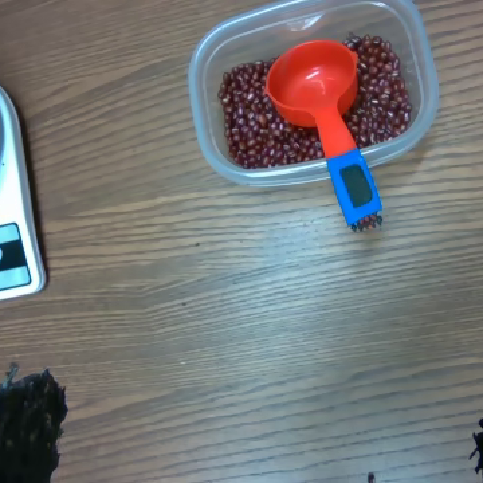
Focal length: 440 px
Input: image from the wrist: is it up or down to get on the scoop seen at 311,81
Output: Camera frame says up.
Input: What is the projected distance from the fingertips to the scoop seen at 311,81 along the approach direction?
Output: Something like 28.0 centimetres.
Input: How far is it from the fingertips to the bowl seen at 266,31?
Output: It's 27.4 centimetres.
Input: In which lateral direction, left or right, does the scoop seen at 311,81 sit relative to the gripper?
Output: I'm going with right.
